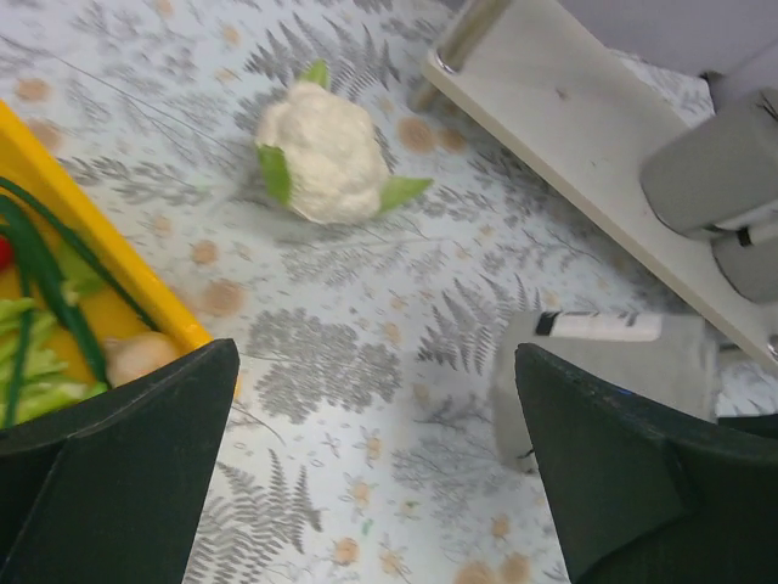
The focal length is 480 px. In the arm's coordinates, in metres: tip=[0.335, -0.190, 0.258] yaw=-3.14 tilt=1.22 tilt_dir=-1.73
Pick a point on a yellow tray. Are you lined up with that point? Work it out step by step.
Yellow tray: pixel (28, 164)
Where the gripper would land, going straight down: (246, 407)
Error right in the image ≈ -0.154 m
Error up in the image ≈ 0.135 m
Image right, in the arm's axes = (cos(yaw), sin(yaw)) = (cos(-3.14), sin(-3.14)) = (-1.000, -0.002)
Image up, in the arm's axes = (-sin(yaw), cos(yaw)) = (0.002, -1.000)
Move = error right × image right + error up × image up = -0.154 × (-1.000, -0.002) + 0.135 × (0.002, -1.000) = (0.154, -0.135) m
Target = tip + move = (0.335, -0.190) + (0.154, -0.135) = (0.489, -0.325) m
Length of the move = √(0.154² + (-0.135)²) = 0.205 m
Lined up (within 0.02 m)? 0.205 ≥ 0.02, so no
